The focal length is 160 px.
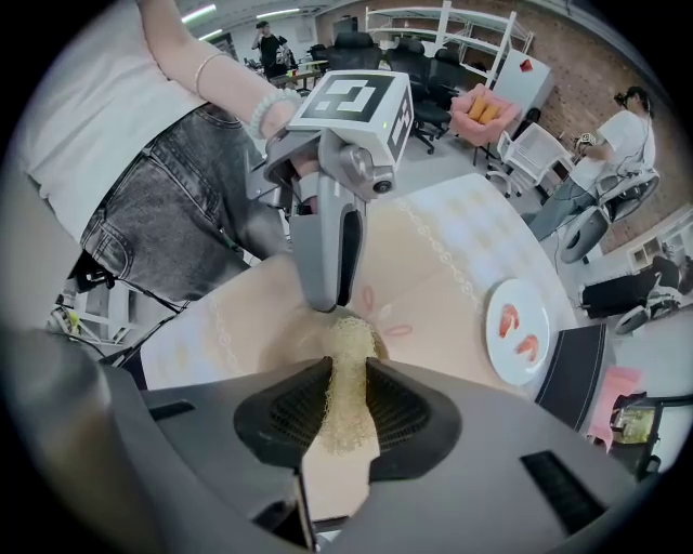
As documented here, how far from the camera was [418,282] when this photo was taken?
0.669 ft

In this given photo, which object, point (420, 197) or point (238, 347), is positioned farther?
point (420, 197)

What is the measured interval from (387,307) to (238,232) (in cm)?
34.9

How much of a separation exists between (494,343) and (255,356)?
309mm

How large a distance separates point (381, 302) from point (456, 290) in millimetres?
107

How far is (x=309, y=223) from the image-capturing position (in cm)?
10.9

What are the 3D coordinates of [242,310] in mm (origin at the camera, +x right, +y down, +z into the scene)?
(-143, 40, 193)

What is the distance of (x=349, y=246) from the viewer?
0.153m

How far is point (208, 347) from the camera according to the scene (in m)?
0.177

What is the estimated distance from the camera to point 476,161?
154.0 cm

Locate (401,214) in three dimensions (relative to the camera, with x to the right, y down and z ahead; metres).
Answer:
(0.080, -0.102, 0.239)

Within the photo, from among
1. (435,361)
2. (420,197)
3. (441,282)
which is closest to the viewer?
(435,361)

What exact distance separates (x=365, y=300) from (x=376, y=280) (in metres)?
0.029

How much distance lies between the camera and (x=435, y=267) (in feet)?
0.690

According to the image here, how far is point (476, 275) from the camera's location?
205 mm

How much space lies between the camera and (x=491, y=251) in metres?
0.217

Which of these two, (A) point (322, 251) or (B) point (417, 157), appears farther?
(B) point (417, 157)
